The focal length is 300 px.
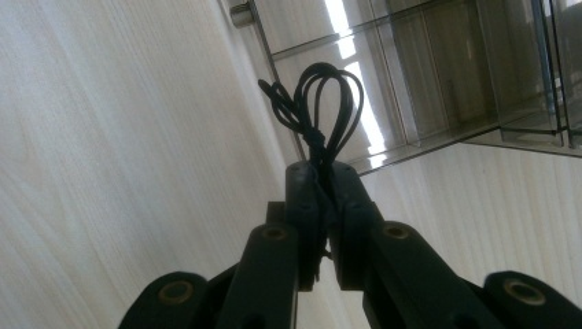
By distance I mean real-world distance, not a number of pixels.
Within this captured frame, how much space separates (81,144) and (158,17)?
8.2 centimetres

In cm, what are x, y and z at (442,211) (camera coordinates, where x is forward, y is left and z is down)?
(20.2, -10.4, 3.2)

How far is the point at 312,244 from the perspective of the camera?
0.261ft

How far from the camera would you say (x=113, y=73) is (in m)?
0.16

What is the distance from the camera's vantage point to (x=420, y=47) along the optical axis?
0.580ft

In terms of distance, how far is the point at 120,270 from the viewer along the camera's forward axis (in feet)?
0.60

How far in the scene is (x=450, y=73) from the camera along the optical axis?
182mm

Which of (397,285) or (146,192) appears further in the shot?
(146,192)

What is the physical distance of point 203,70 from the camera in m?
0.17

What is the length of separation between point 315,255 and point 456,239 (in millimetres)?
171

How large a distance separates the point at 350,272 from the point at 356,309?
15.7 centimetres

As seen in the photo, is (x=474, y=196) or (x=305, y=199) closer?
(x=305, y=199)

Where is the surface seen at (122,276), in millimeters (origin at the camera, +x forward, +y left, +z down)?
(183, 103, 69)

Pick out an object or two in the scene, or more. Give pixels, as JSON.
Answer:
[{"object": "small coiled black cord", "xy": [319, 103]}]

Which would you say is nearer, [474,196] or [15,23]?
[15,23]

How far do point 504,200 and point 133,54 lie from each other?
0.25 meters

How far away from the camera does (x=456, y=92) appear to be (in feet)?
0.61

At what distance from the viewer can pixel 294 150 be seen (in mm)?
180
